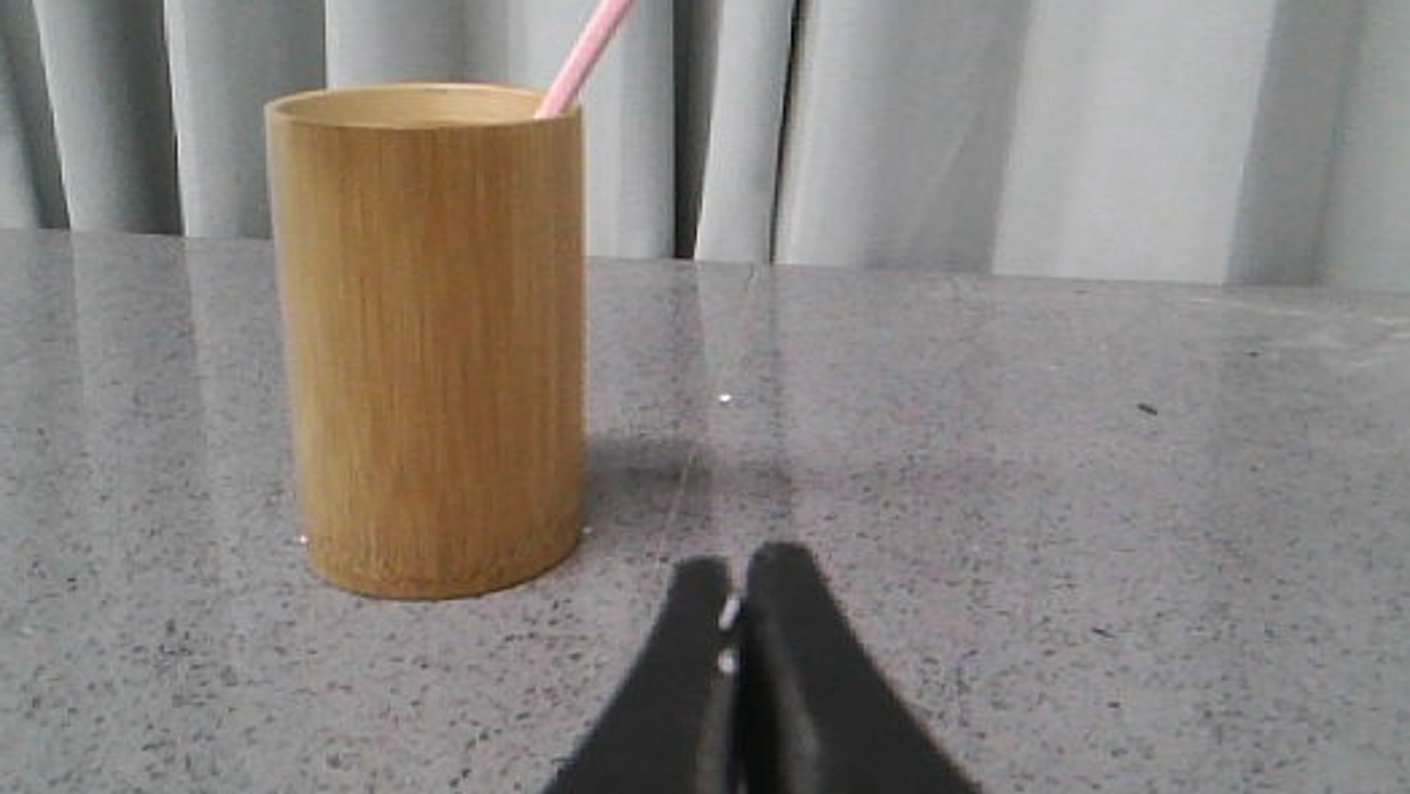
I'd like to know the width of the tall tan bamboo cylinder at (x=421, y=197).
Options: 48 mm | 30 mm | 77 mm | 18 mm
77 mm
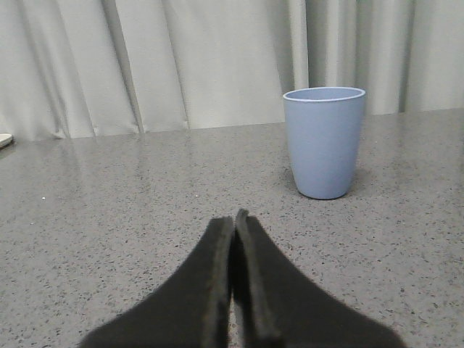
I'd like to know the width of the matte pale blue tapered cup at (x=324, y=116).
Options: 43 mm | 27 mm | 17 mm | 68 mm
68 mm
